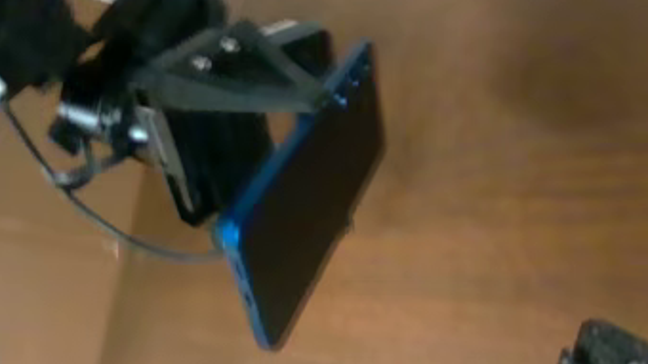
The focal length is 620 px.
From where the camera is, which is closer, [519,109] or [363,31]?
[519,109]

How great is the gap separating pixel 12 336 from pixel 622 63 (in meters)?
0.868

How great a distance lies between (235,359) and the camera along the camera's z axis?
59.1cm

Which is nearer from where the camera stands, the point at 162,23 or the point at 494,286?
the point at 494,286

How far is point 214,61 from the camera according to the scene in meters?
0.304

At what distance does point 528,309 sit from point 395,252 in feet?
0.381

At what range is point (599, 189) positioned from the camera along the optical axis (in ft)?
1.063

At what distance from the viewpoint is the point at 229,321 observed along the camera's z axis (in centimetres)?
62.1

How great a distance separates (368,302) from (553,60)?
205mm

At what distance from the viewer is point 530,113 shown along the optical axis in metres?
0.370

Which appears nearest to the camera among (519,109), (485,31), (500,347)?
(500,347)

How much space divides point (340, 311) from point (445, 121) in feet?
0.533

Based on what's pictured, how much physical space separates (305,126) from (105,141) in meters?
0.149

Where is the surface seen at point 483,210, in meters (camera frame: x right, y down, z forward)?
(0.095, 0.016, 0.384)

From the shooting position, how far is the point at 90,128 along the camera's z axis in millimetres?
369

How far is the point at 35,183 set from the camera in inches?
36.62

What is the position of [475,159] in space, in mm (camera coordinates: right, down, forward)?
(94, -15, 397)

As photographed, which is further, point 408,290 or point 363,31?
point 363,31

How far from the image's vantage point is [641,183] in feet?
1.003

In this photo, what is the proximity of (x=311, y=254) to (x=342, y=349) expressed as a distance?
0.174 m

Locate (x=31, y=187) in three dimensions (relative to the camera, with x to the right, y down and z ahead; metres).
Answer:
(-0.452, 0.009, 0.927)

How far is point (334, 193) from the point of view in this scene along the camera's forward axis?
1.053 feet

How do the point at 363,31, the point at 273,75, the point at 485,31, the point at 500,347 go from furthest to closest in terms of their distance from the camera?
the point at 363,31 > the point at 485,31 > the point at 500,347 > the point at 273,75
